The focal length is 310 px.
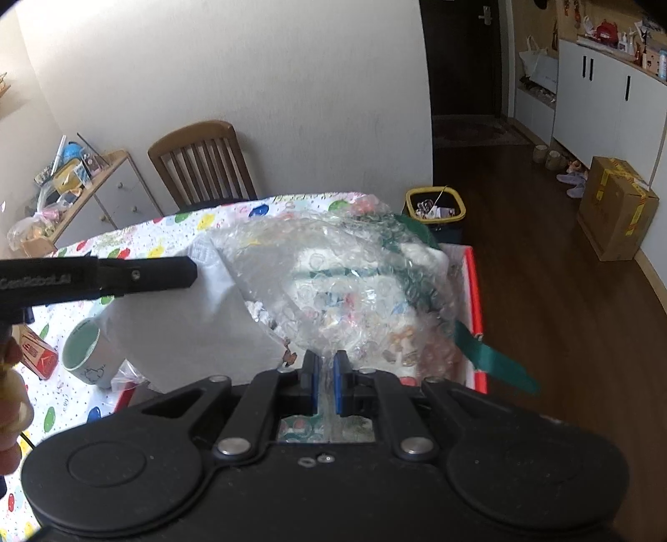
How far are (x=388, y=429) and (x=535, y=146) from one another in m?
2.723

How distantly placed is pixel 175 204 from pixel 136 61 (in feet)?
2.386

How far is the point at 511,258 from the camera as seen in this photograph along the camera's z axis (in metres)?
1.270

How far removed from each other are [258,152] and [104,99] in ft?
2.514

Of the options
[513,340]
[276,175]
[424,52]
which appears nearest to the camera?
[424,52]

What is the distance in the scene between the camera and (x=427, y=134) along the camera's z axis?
3.546 ft

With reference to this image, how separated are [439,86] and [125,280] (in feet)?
9.373

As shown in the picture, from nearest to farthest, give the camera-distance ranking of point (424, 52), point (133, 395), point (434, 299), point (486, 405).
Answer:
point (486, 405)
point (434, 299)
point (133, 395)
point (424, 52)

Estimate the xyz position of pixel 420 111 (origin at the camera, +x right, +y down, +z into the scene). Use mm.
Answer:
(358, -658, 1012)

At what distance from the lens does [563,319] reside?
1004 millimetres

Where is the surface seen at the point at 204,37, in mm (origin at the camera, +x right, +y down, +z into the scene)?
(-433, -879, 781)

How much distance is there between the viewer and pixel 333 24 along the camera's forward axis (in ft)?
2.533

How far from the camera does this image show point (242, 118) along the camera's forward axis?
1.045m

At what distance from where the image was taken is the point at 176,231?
0.561 meters

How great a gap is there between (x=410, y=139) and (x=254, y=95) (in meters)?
0.627

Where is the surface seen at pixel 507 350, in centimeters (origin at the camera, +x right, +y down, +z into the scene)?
(66.8, 24.3, 99.4)

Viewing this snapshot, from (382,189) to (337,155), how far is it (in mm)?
252

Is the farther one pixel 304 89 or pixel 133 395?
pixel 304 89

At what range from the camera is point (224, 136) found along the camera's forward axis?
3.294 ft

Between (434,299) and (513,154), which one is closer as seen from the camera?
(434,299)

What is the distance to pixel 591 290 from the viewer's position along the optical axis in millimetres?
1047

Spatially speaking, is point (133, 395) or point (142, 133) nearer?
point (133, 395)

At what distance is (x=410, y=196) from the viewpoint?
123.8 cm
